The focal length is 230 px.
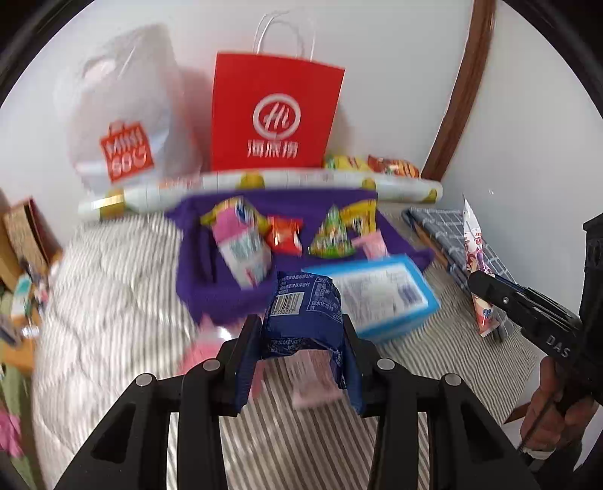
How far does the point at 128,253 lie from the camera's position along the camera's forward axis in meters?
0.281

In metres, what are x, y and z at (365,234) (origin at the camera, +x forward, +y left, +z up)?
(0.372, -0.113, 0.045)

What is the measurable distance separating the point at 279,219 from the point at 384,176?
0.289 metres

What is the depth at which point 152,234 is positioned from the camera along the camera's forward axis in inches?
12.46

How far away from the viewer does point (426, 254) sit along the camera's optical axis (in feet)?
1.066

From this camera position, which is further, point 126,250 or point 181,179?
point 181,179

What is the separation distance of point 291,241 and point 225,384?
263 mm

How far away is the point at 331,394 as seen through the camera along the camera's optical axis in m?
0.176

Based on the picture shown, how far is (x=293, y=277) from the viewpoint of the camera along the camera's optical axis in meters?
0.129

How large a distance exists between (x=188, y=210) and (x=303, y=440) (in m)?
0.327

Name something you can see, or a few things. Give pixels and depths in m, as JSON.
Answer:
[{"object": "dark blue snack packet", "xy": [303, 313], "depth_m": 0.106}, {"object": "white plastic bag", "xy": [128, 112], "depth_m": 0.222}, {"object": "rolled fruit-print mat", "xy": [406, 187], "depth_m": 0.506}]

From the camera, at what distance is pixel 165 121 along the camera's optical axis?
0.872 ft

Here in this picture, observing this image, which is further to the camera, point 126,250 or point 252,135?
point 252,135

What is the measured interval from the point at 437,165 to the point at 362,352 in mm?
805

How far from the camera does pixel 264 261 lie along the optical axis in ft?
0.908

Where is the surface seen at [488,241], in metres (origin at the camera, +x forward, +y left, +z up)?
(0.534, -0.591, 0.060)

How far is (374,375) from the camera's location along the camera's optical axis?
0.071 meters

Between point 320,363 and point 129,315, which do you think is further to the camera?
point 129,315
